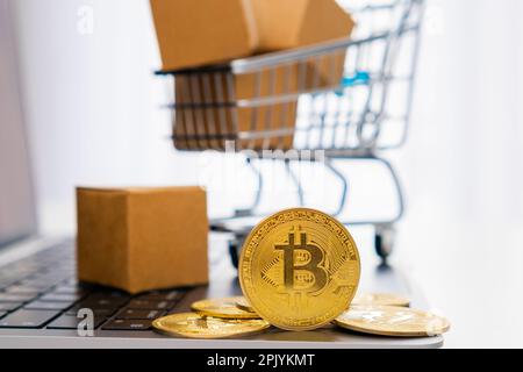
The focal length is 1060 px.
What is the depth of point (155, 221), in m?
0.410
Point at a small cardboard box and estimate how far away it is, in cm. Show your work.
Pixel: (142, 237)
Opposite edges: (78, 235), (206, 240)
Size in the image = √((206 − 78)² + (240 − 235)²) = 128 px
Actual size ≈ 5.0 cm
Distance = focal length × actual size / size in the image = 1060 × 5.0 / 128 = 41.4 cm
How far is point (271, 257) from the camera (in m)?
0.339
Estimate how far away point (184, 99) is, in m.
0.492
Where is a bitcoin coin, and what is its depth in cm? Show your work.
Pixel: (299, 269)
Opposite edges: (270, 322), (328, 215)
Size in the image = √((328 − 270)² + (322 − 215)²) = 122 px
Actual size ≈ 3.9 cm
Distance = focal length × actual size / size in the image = 1060 × 3.9 / 122 = 33.9 cm
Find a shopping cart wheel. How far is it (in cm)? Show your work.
Pixel: (384, 242)
Opposite edges: (384, 263), (385, 226)
Size in the image = √((385 − 384)² + (263 − 226)²) = 37 px
Actual size ≈ 1.7 cm
Distance = focal length × actual size / size in the image = 1060 × 1.7 / 37 = 48.7 cm
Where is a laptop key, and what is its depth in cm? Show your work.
Pixel: (72, 322)
Opposite edges: (45, 327), (105, 319)
Size in the image = √((105 − 45)² + (327 − 319)²) = 61 px
Actual size ≈ 2.0 cm
Distance = focal length × actual size / size in the image = 1060 × 2.0 / 61 = 34.8 cm
